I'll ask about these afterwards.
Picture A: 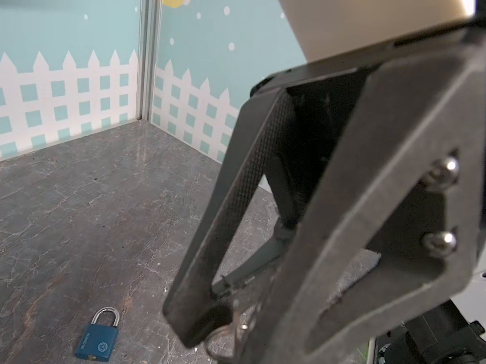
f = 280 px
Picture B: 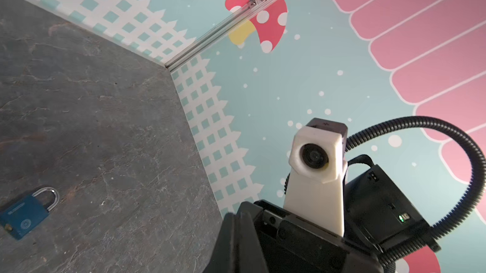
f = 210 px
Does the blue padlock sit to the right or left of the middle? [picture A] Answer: left
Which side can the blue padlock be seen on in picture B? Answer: left
